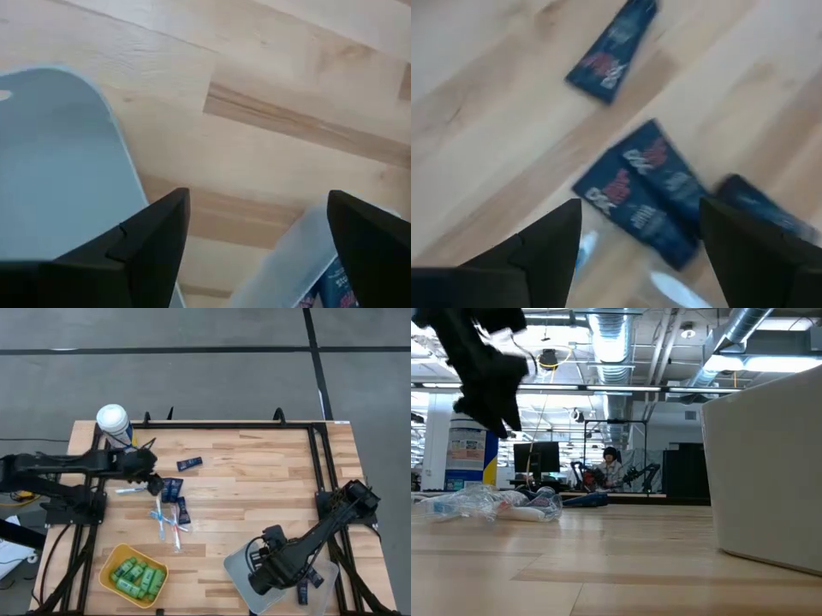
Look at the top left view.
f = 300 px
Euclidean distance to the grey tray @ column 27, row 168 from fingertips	16.4 cm
